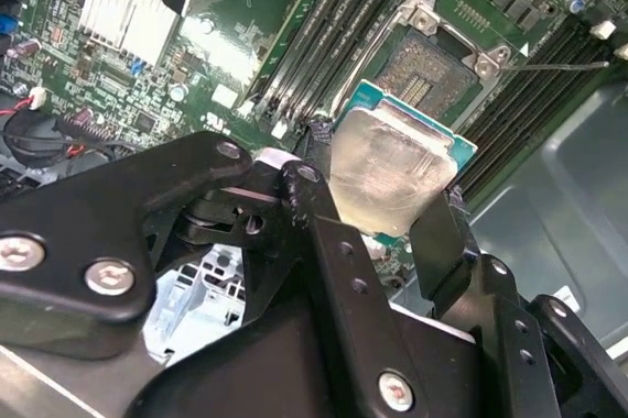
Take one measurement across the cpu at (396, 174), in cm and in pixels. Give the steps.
Actual size: about 4.1 cm
Opposite edges: (331, 135), (433, 197)
Size in pixels = sqrt((433 - 331)^2 + (197 - 135)^2) = 119 px
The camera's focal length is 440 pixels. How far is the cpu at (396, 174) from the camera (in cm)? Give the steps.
Distance = focal length * actual size / size in pixels = 440 * 4.1 / 119 = 15.2 cm
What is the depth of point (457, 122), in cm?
27.5
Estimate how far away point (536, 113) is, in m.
0.271
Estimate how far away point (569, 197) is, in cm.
24.5
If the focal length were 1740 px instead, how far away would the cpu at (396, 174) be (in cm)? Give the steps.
Distance = focal length * actual size / size in pixels = 1740 * 4.1 / 119 = 59.9 cm
